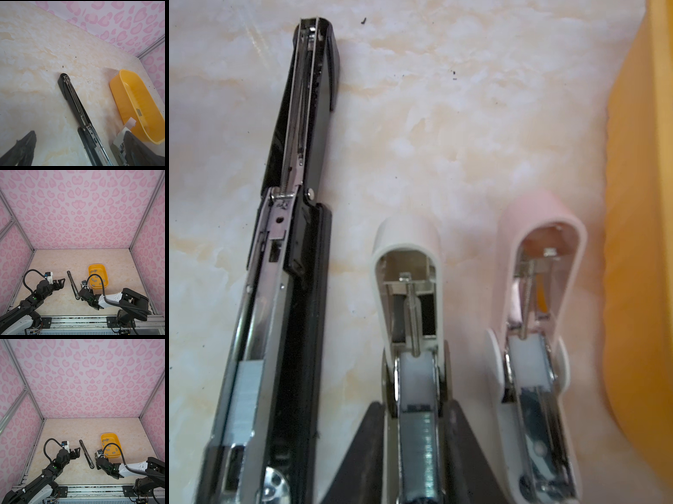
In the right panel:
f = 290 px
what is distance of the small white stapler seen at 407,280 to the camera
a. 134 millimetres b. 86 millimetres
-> b
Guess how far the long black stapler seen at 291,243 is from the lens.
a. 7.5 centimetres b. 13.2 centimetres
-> b
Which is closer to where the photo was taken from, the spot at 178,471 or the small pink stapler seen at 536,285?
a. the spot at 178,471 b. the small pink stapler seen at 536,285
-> b
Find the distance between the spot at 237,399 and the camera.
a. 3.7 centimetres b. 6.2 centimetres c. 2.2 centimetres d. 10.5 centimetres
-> d
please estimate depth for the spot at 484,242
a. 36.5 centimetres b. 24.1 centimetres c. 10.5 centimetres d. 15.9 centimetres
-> d
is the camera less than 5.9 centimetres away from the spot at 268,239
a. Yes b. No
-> b
